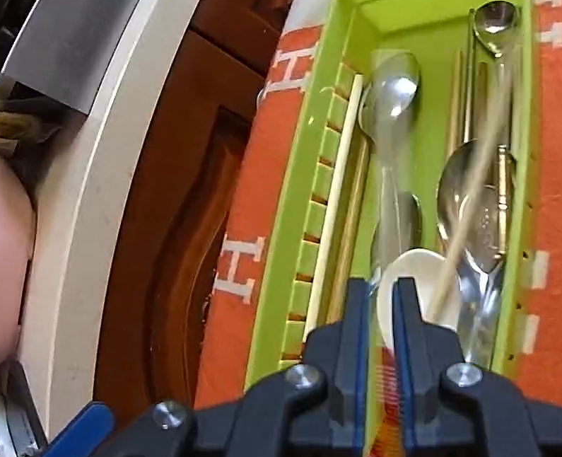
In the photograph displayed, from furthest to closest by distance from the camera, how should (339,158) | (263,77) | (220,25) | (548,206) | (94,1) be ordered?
(263,77), (220,25), (94,1), (339,158), (548,206)

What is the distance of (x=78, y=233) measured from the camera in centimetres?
29.0

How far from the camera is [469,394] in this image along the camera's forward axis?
72mm

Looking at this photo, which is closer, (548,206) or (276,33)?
(548,206)

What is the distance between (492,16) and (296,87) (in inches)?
5.89

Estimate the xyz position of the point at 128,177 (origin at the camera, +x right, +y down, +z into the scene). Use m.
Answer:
(-0.118, -0.035, 0.316)

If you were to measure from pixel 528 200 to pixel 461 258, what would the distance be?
0.038 meters

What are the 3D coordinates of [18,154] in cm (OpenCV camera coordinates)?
(-29.5, -6.9, 41.0)

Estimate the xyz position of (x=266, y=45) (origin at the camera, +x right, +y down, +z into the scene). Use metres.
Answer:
(-0.021, -0.189, 0.426)

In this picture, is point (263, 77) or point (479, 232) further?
point (263, 77)

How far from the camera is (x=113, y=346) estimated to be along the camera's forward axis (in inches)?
13.08

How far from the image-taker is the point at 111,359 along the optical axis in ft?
1.084

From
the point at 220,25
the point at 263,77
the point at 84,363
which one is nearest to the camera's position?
the point at 84,363

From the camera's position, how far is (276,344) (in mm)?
207

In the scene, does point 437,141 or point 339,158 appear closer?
point 437,141

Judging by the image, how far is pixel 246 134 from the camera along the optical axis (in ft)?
1.388

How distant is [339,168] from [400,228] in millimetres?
49

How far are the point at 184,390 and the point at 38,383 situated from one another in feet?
0.458

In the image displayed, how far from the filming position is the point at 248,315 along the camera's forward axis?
10.86 inches

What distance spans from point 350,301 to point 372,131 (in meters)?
0.133

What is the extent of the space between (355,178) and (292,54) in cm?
13.8

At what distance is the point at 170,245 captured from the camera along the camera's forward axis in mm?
373

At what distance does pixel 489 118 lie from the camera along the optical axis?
0.176 metres
